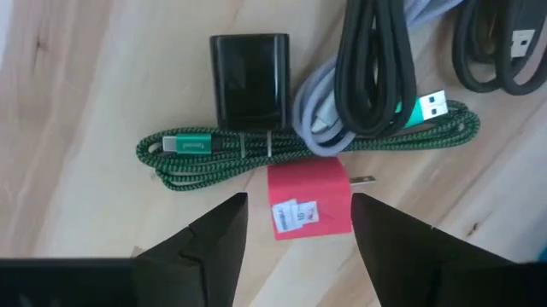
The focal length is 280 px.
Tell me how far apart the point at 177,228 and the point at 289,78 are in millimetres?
116

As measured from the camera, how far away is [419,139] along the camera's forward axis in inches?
5.70

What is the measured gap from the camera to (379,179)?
167mm

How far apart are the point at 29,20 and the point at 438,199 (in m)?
0.239

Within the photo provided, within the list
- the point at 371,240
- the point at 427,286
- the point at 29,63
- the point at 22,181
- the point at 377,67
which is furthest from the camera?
the point at 22,181

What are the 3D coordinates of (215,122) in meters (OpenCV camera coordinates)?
(-0.031, -0.018, 0.149)

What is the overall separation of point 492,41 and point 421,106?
4.2 centimetres

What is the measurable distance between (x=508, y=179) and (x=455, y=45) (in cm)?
9.6

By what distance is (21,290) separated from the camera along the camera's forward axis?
1.45 inches

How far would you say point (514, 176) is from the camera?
0.171 meters

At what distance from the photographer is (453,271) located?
5.5 centimetres

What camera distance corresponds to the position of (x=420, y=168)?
0.543 ft

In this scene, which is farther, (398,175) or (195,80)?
(398,175)

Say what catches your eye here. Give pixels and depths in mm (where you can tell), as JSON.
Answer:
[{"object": "red charger", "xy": [309, 203], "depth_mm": 134}, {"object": "black charger", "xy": [249, 78], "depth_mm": 114}, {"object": "green cable", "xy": [257, 148]}]

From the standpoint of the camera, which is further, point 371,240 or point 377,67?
point 377,67

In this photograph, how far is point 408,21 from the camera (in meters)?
0.117

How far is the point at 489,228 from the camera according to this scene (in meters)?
0.184

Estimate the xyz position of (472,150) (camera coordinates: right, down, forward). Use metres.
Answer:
(0.117, -0.003, 0.163)
